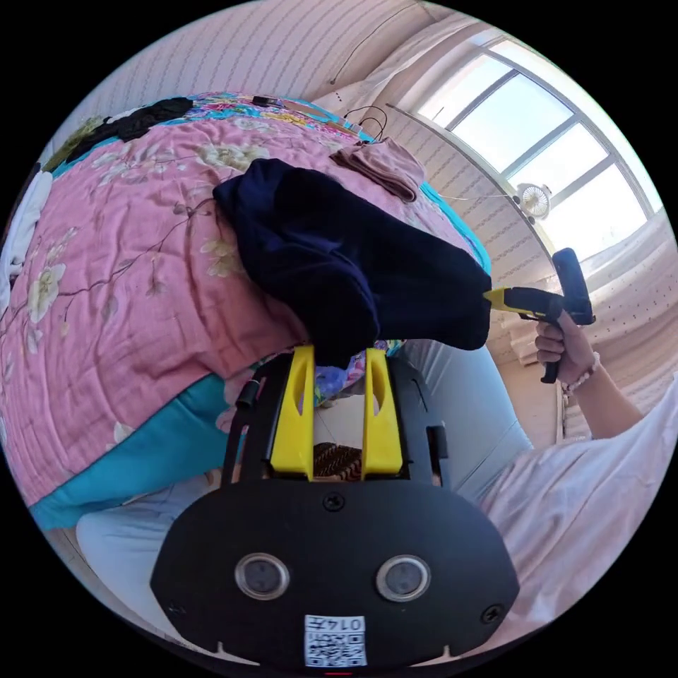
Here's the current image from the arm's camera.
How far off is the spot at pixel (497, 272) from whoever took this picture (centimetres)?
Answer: 123.2 centimetres.
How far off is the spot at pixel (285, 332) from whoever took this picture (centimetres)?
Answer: 21.3 centimetres.
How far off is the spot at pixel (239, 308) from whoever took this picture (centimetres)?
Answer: 19.0 centimetres.
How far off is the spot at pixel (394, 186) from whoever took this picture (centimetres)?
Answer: 48.7 centimetres.
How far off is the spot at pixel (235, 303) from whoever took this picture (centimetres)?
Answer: 18.9 centimetres.
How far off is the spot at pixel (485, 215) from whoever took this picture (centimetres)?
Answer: 108.8 centimetres.
